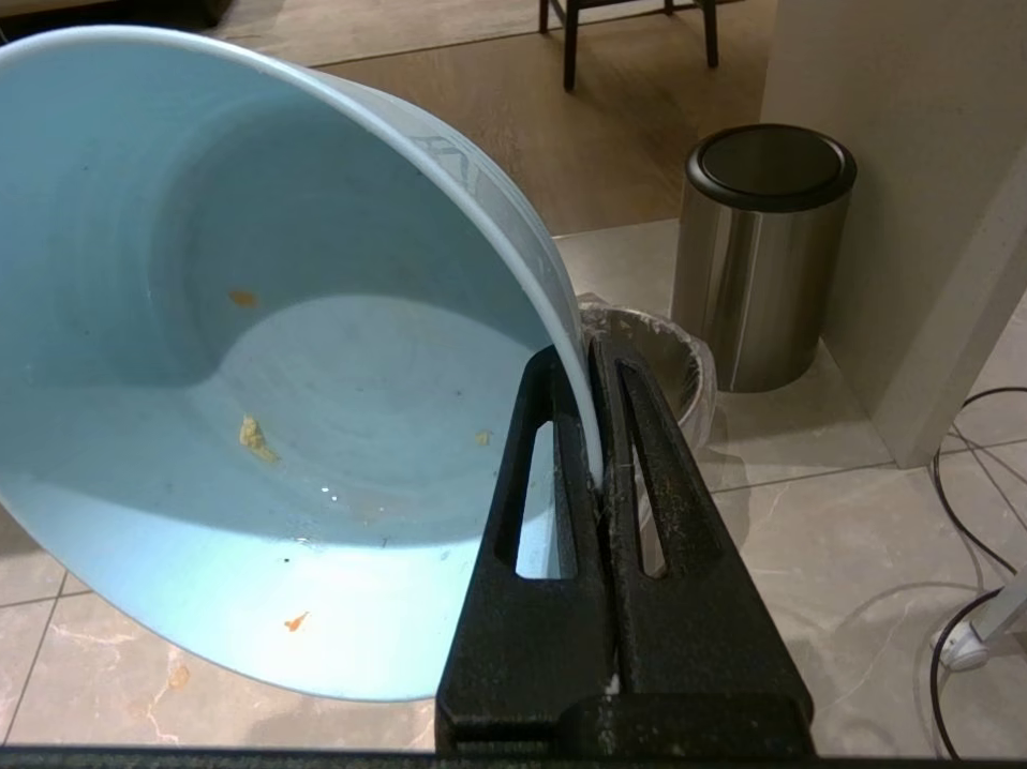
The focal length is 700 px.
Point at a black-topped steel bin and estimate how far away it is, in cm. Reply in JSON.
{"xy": [771, 172], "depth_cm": 84.0}
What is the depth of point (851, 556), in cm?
81.9
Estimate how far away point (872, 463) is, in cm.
90.3
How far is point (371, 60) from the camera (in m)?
2.03
